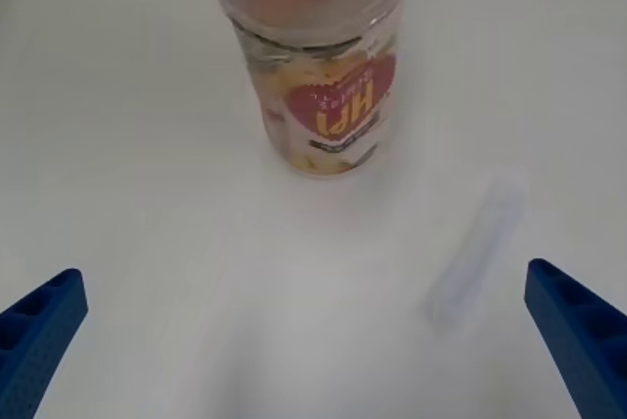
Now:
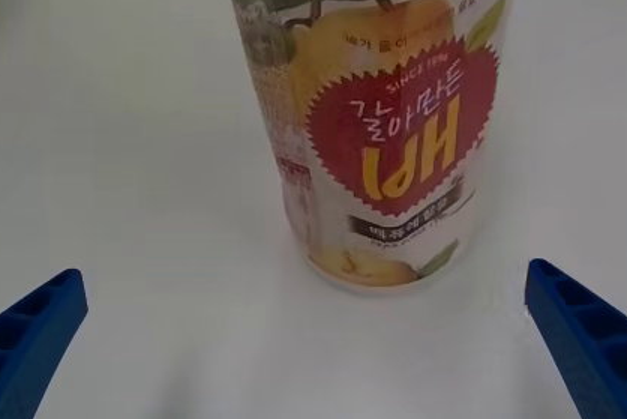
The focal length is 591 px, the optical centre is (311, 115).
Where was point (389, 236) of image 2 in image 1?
[333, 149]
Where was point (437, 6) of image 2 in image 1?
[356, 53]
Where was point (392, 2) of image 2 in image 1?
[331, 58]
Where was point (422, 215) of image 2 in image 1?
[354, 136]
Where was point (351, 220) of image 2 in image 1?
[310, 141]
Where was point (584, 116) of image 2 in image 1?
[472, 44]
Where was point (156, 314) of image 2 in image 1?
[182, 195]
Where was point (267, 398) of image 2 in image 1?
[261, 243]
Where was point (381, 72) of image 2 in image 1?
[326, 84]
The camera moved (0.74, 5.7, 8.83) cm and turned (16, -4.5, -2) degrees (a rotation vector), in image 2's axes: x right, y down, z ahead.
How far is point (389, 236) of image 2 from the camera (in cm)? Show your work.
In image 1: (333, 149)
Lens distortion: small
With the camera's turn undone = (333, 149) rotated by (-16, 4.5, 2) degrees = (378, 324)
Disparity in y = 324 - 236 = 88 px
Pixels from centre = 324 - 115 = 209 px
Depth = (focal length * move down - pixels from centre * move ahead) / disparity = (591 * 5.7 - 209 * 8.83) / 88 = (3368.7 - 1845.47) / 88 = 1523.23 / 88 = 17.3 cm
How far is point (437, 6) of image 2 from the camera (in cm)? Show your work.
In image 1: (356, 53)
Lens distortion: small
With the camera's turn undone = (356, 53) rotated by (-16, 4.5, 2) degrees = (403, 222)
Disparity in y = 222 - 6 = 216 px
Pixels from centre = 222 - 115 = 107 px
Depth = (focal length * move down - pixels from centre * move ahead) / disparity = (591 * 5.7 - 107 * 8.83) / 216 = (3368.7 - 944.81) / 216 = 2423.89 / 216 = 11.2 cm
